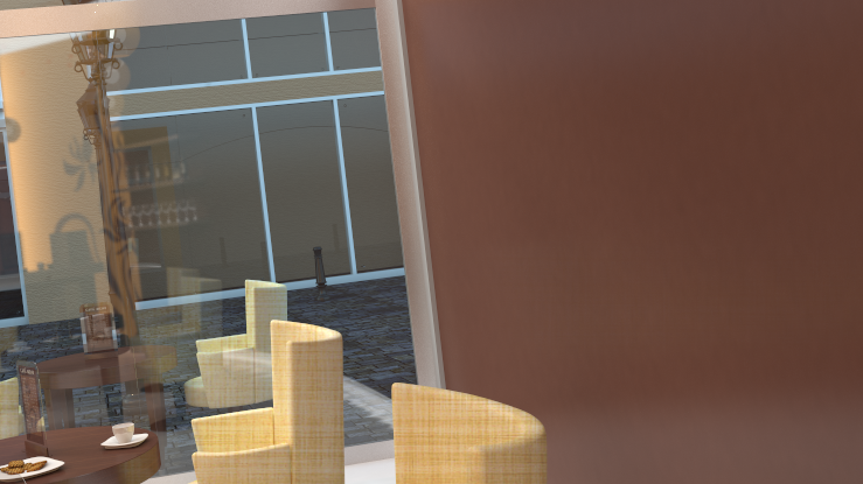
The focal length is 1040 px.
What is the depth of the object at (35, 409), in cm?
373.9
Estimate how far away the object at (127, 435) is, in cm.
371.3
